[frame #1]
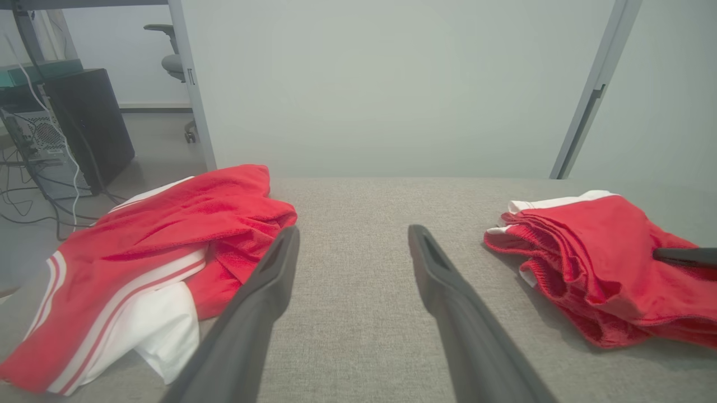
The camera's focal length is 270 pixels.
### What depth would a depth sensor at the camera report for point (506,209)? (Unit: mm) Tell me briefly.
I'd say 357 mm.

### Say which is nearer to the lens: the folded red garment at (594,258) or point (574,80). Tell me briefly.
I'd say the folded red garment at (594,258).

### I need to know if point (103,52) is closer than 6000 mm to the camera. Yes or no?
Yes

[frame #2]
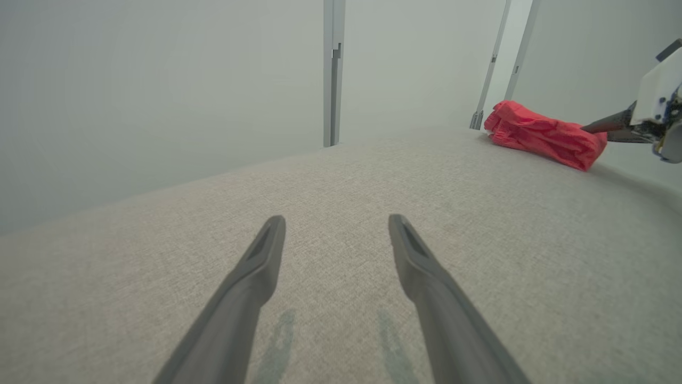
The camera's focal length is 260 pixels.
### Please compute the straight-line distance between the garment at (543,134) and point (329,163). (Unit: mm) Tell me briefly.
Looks like 293 mm.

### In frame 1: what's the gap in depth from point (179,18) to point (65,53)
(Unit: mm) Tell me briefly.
Estimated 1668 mm.

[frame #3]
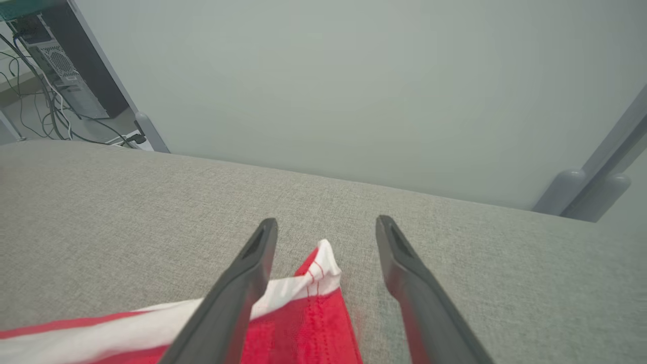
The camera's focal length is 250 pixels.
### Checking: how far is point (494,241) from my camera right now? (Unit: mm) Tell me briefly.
Close to 162 mm.

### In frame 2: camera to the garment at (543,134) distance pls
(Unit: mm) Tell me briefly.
Its depth is about 346 mm.

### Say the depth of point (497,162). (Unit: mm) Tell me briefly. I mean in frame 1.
The depth is 766 mm.

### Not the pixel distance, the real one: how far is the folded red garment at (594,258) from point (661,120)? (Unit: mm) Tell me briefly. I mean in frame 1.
Just about 886 mm.

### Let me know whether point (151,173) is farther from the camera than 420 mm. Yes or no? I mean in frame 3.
No

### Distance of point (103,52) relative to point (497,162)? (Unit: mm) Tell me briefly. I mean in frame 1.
My estimate is 3244 mm.

